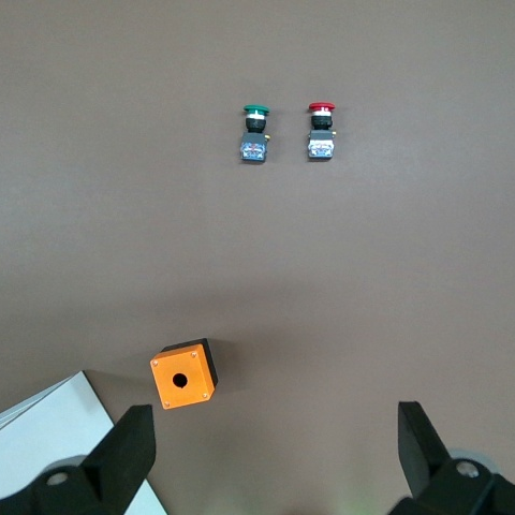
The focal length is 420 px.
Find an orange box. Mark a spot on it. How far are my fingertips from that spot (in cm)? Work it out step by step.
Where the fingertips would meet: at (276, 410), depth ≈ 16.4 cm
Orange box: at (184, 369), depth ≈ 60.7 cm
Ahead = object depth − fingertip depth = 60.7 − 16.4 = 44.3 cm
Right of the fingertips ≈ -16.5 cm
Down from the fingertips ≈ 10.2 cm
Straight-line distance = √(ahead² + right² + down²) = √(44.3² + (-16.5)² + 10.2²) = 48.4 cm
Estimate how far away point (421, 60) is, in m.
0.615
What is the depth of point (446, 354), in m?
0.669
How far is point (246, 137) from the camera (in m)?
0.604
